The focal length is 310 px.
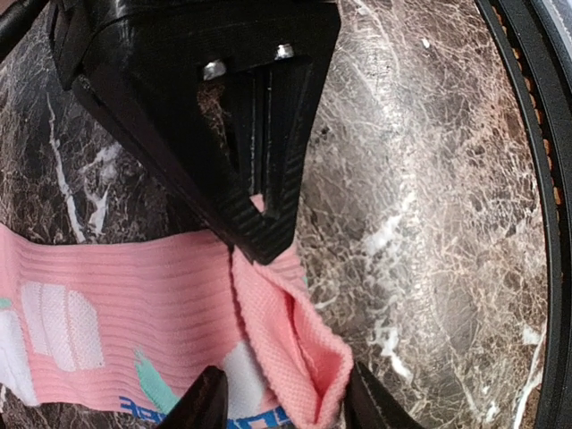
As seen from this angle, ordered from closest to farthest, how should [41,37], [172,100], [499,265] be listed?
[172,100] < [499,265] < [41,37]

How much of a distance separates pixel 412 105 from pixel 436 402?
0.129 m

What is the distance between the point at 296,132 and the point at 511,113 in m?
0.107

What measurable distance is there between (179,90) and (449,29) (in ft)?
0.440

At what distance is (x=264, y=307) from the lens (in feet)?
0.317

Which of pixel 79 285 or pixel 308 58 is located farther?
pixel 79 285

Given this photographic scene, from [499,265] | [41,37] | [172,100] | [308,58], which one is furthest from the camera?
[41,37]

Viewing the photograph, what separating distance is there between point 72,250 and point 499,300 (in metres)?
0.190

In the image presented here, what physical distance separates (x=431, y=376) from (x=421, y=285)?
42 millimetres

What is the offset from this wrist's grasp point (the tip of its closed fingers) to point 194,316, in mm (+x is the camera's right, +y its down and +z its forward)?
(-32, -18, 10)

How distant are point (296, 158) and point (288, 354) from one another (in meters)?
0.061

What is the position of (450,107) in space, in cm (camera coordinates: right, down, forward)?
(7.4, -4.6, 11.1)

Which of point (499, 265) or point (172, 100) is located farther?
point (499, 265)

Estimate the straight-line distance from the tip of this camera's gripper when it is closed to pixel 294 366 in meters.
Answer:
0.008

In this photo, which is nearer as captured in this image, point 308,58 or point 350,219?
point 308,58

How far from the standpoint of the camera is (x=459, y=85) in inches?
4.38

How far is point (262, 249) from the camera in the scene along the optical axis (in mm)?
96

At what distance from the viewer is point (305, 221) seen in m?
0.116

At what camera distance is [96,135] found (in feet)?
0.417

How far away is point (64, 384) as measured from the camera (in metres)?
0.112

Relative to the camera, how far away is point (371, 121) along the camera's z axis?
0.115 m

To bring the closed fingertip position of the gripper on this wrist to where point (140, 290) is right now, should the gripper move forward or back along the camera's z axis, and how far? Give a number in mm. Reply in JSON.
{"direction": "forward", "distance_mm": 19}

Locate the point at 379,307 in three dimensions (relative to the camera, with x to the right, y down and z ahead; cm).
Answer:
(3.9, 3.5, 11.1)

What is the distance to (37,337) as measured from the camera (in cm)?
11.3

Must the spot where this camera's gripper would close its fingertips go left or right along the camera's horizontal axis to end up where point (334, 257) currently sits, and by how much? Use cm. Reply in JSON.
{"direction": "right", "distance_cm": 1.9}

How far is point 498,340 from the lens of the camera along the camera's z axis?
104 millimetres

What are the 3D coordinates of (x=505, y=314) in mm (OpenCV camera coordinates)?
(100, 43, 105)
